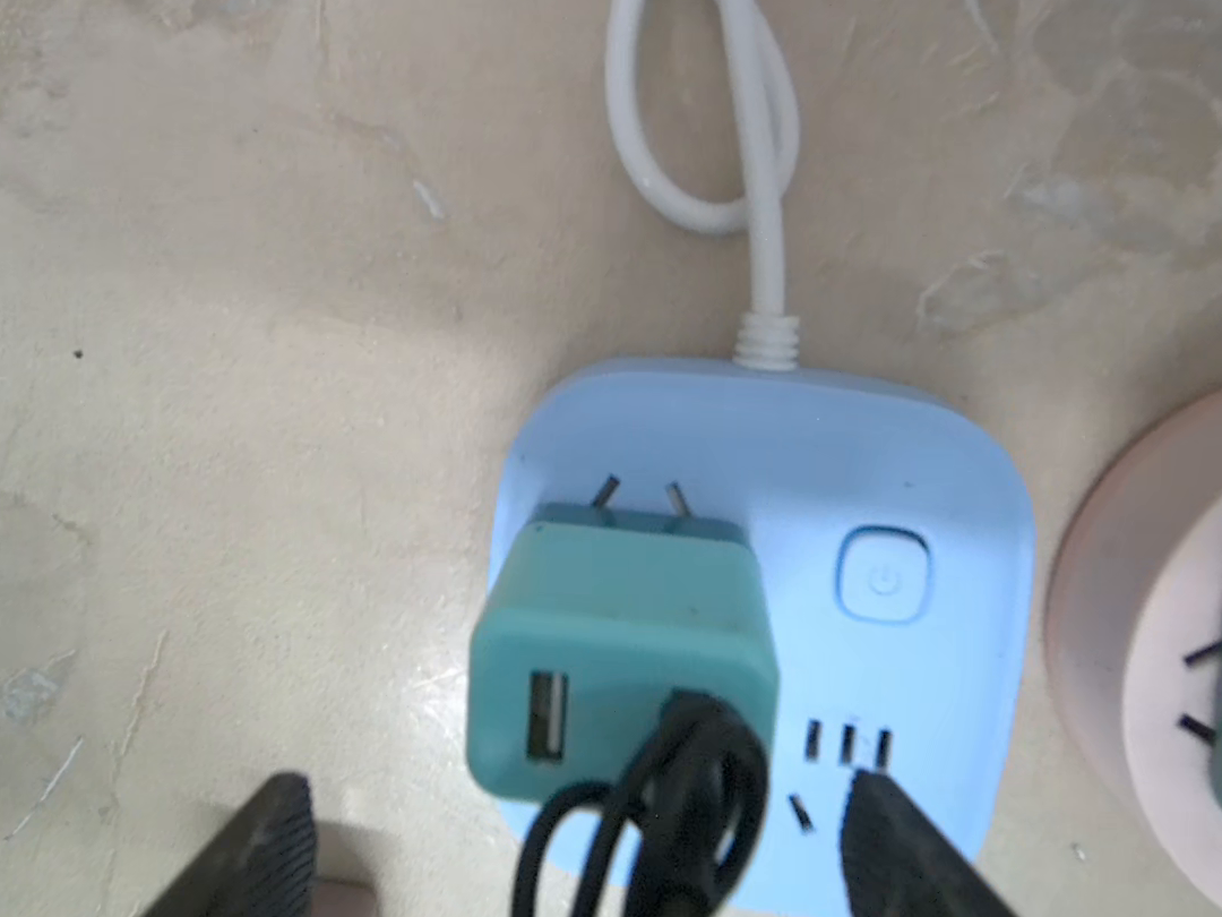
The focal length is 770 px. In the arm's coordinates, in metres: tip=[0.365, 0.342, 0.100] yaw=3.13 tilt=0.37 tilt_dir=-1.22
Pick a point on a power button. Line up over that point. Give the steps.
Power button: pixel (881, 576)
Spot straight below the gripper: (570, 831)
Gap right in the image ≈ 0.049 m
Gap up in the image ≈ 0.015 m
Image right, in the arm's axes = (cos(yaw), sin(yaw)) = (cos(3.13), sin(3.13)) = (-1.000, 0.012)
Image up, in the arm's axes = (-sin(yaw), cos(yaw)) = (-0.012, -1.000)
Move = gap right × image right + gap up × image up = 0.049 × (-1.000, 0.012) + 0.015 × (-0.012, -1.000) = (-0.049, -0.014) m
New position = tip + move = (0.365, 0.342) + (-0.049, -0.014) = (0.316, 0.328) m
Length of the move = √((-0.049)² + (-0.014)²) = 0.051 m
Lined up before the move (within 0.02 m)? 0.051 ≥ 0.02, so no
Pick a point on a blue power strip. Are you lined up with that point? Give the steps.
Blue power strip: pixel (875, 496)
Spot straight below the gripper: (570, 831)
Gap right in the image ≈ 0.047 m
Gap up in the image ≈ 0.029 m
Image right, in the arm's axes = (cos(yaw), sin(yaw)) = (cos(3.13), sin(3.13)) = (-1.000, 0.012)
Image up, in the arm's axes = (-sin(yaw), cos(yaw)) = (-0.012, -1.000)
Move = gap right × image right + gap up × image up = 0.047 × (-1.000, 0.012) + 0.029 × (-0.012, -1.000) = (-0.047, -0.028) m
New position = tip + move = (0.365, 0.342) + (-0.047, -0.028) = (0.318, 0.314) m
Length of the move = √((-0.047)² + (-0.028)²) = 0.055 m
Lined up (within 0.02 m)? 0.055 ≥ 0.02, so no
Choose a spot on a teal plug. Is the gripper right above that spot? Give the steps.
Teal plug: pixel (626, 605)
Spot straight below the gripper: (570, 831)
Gap right in the image ≈ 0.006 m
Gap up in the image ≈ 0.023 m
Image right, in the arm's axes = (cos(yaw), sin(yaw)) = (cos(3.13), sin(3.13)) = (-1.000, 0.012)
Image up, in the arm's axes = (-sin(yaw), cos(yaw)) = (-0.012, -1.000)
Move = gap right × image right + gap up × image up = 0.006 × (-1.000, 0.012) + 0.023 × (-0.012, -1.000) = (-0.006, -0.023) m
New position = tip + move = (0.365, 0.342) + (-0.006, -0.023) = (0.359, 0.319) m
Length of the move = √((-0.006)² + (-0.023)²) = 0.024 m
Lined up (within 0.02 m)? 0.024 ≥ 0.02, so no
